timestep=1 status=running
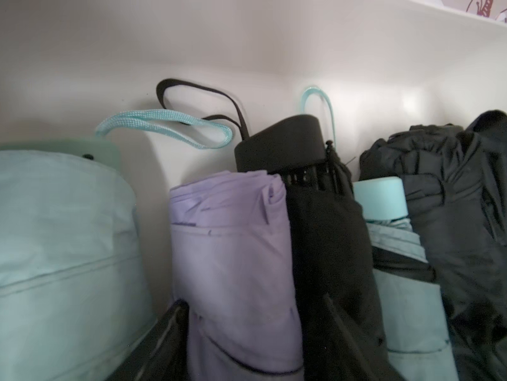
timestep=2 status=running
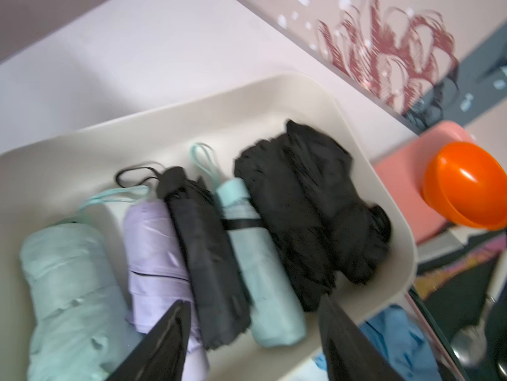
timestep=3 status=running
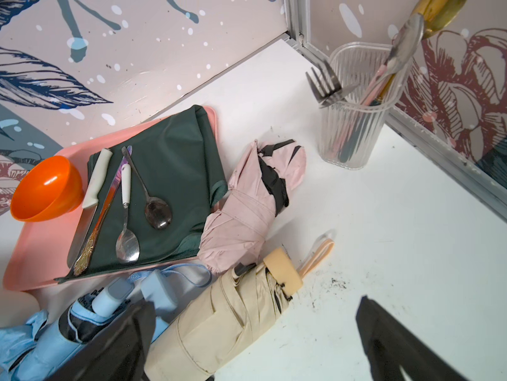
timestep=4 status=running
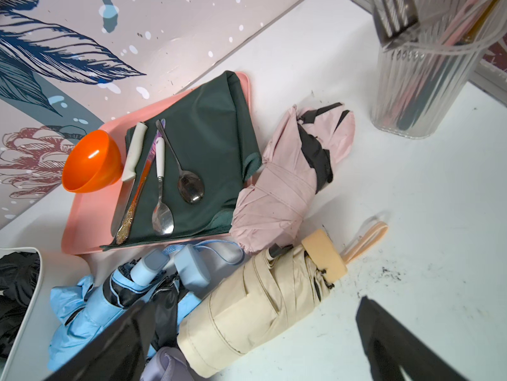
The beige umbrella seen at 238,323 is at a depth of 19.3 cm.
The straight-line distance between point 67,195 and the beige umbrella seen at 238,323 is 49.0 cm.
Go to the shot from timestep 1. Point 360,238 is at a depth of 9.6 cm.
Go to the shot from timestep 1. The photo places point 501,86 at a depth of 17.6 cm.
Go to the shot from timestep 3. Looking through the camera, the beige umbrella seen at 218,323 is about 20.5 cm away.
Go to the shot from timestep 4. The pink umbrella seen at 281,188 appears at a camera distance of 22.3 cm.
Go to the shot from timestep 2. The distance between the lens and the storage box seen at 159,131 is 24.2 cm.
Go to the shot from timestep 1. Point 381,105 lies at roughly 19.9 cm from the camera.
